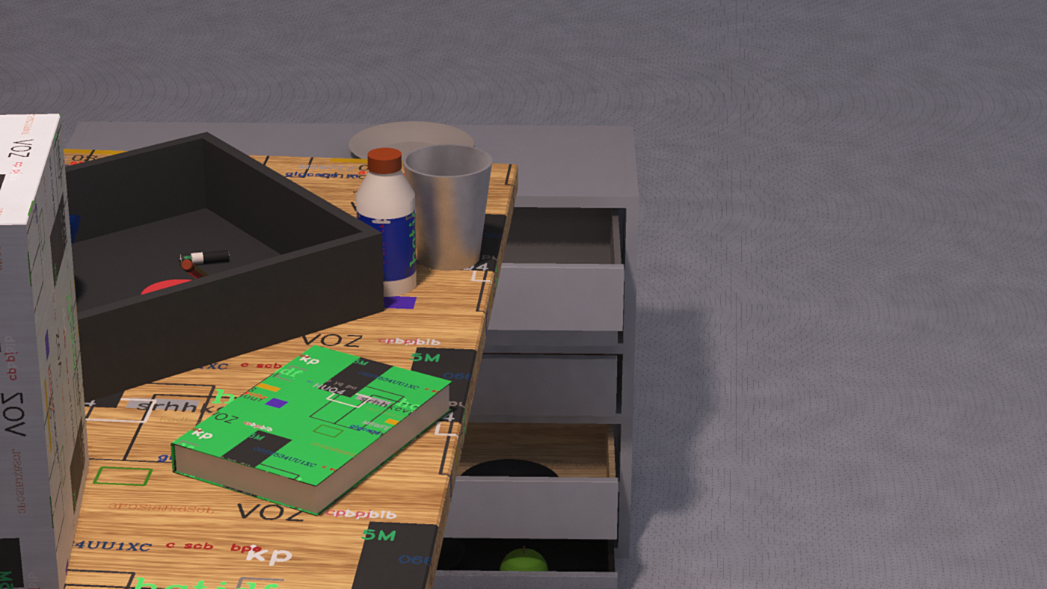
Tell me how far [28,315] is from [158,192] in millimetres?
698

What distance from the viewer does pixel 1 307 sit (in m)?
1.577

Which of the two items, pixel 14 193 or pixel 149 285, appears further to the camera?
pixel 149 285

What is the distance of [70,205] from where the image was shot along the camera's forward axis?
221.5cm

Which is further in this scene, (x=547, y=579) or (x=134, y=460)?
(x=547, y=579)

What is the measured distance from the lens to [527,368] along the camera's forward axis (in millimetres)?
3223

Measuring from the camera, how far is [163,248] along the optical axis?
87.44 inches

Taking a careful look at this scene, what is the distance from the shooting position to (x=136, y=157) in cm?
224.0

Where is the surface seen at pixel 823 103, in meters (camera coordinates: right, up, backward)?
(0.626, 0.398, -5.007)

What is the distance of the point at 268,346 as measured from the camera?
204.3 cm

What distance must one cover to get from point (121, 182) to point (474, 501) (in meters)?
1.027

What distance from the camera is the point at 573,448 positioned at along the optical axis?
3.388m

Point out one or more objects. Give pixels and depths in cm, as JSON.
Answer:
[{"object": "cup", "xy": [449, 203], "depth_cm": 214.8}, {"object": "battery", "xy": [206, 257], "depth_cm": 218.4}]

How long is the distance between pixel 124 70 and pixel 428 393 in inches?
133.91

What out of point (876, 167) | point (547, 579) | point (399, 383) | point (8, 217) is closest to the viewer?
point (8, 217)

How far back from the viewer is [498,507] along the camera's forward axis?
314.8cm

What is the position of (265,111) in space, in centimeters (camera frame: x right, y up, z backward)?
(-53.1, 37.7, -494.9)

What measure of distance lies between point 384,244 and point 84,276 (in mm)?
280
